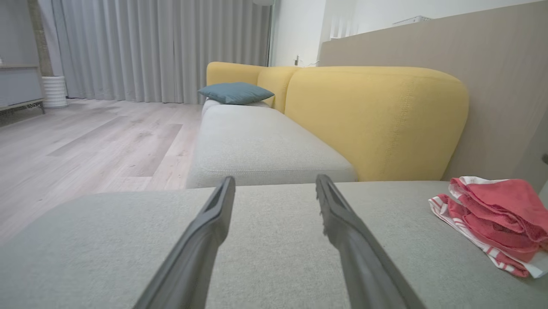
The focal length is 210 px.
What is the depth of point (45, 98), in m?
2.262
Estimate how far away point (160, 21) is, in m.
2.926
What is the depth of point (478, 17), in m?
0.652
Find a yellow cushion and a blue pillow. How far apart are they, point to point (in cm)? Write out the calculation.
Yellow cushion: pixel (385, 113), depth: about 66.4 cm
Blue pillow: pixel (240, 93), depth: about 163.9 cm
Gap in the image plane: about 72.7 cm
Depth gap = 163.9 - 66.4 = 97.5 cm
Total distance = sqrt(gap in the image plane^2 + depth gap^2) = sqrt(72.7^2 + 97.5^2) = 121.6 cm
